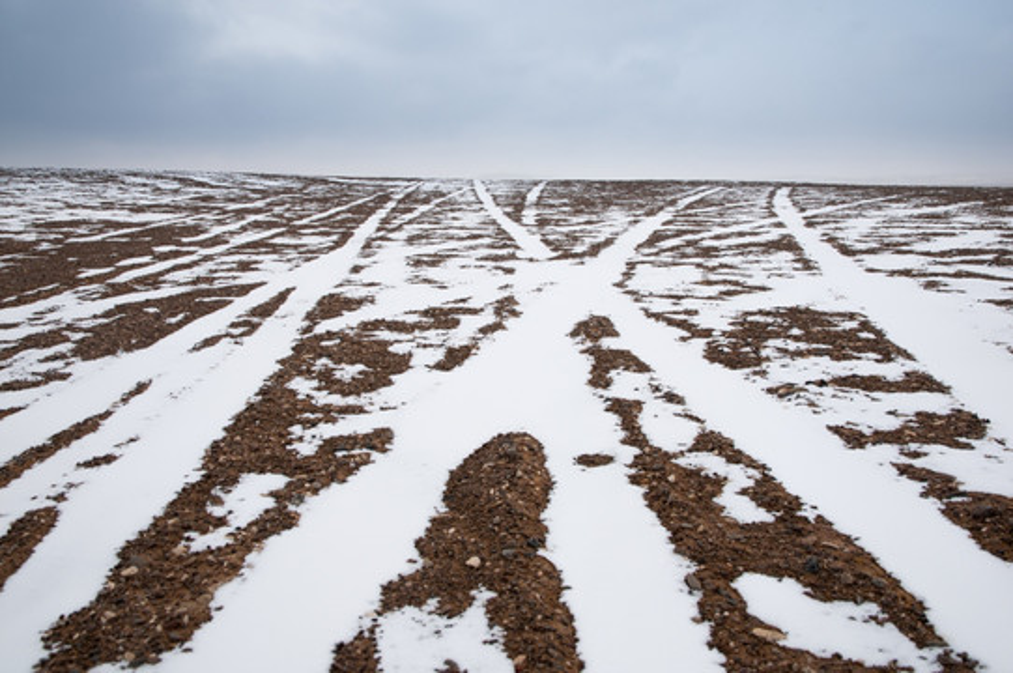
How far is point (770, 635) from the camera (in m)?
3.957
